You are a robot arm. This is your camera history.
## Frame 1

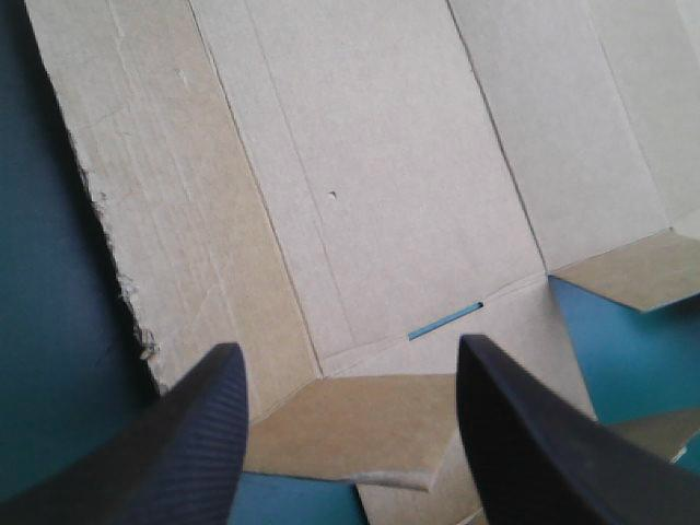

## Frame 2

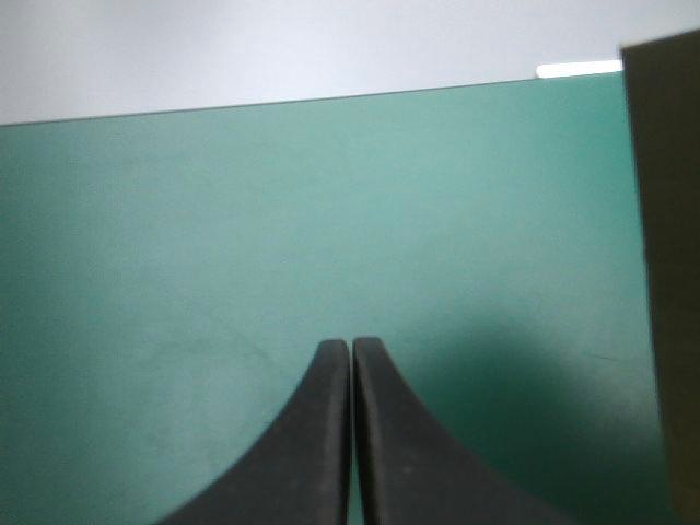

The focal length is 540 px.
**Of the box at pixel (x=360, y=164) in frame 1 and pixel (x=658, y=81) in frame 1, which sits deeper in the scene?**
It would be pixel (x=658, y=81) in frame 1.

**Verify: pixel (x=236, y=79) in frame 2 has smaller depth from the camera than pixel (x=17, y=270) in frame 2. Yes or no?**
no

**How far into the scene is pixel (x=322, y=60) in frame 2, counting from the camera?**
Close to 0.631 m.

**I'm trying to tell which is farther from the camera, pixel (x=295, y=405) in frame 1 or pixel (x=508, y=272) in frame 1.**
It would be pixel (x=508, y=272) in frame 1.

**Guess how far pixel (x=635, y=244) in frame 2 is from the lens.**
0.583 m, roughly.

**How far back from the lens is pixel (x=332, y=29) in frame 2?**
It's 0.662 m away.

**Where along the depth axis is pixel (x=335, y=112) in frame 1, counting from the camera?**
It's 0.324 m away.

